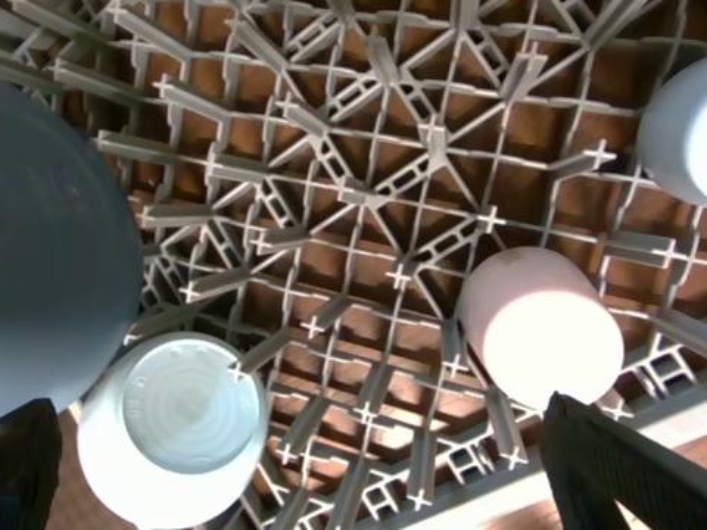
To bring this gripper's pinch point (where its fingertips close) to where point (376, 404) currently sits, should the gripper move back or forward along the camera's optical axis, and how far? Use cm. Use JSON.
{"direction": "forward", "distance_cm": 16.9}

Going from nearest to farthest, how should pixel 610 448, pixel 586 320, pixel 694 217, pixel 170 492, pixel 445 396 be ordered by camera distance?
1. pixel 610 448
2. pixel 586 320
3. pixel 170 492
4. pixel 694 217
5. pixel 445 396

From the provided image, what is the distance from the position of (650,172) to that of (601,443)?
22.6cm

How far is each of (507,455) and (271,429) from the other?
0.585ft

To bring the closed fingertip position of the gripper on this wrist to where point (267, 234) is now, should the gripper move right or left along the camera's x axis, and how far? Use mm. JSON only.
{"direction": "left", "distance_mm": 39}

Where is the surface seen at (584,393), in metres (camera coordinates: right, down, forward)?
(0.099, 0.056, 0.218)

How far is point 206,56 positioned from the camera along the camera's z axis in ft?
1.09

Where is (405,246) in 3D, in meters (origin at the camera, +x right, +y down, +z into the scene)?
(0.034, -0.012, 0.326)

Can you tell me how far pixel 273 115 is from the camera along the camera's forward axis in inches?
12.71

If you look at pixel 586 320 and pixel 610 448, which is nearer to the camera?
pixel 610 448

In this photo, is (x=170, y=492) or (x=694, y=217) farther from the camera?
(x=694, y=217)

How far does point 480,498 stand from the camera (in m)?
0.32

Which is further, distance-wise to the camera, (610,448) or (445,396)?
(445,396)

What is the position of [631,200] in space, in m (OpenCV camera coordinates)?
(0.165, -0.038, 0.302)

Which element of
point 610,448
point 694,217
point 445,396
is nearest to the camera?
point 610,448

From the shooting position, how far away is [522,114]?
0.31 metres

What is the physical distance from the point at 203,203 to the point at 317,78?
12.4cm

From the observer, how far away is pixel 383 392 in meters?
0.28

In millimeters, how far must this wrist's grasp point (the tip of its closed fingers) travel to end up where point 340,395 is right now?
265

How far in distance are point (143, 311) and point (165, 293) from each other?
2.9cm

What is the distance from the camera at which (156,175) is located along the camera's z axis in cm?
35.7

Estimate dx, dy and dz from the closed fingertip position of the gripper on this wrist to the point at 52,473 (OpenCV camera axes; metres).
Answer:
(-0.044, 0.003, -0.014)

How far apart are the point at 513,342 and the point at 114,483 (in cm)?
22.3

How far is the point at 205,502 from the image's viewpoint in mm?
266

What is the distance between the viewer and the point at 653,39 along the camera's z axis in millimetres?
276

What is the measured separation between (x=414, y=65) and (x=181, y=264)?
21.5 centimetres

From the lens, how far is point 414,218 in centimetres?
32.2
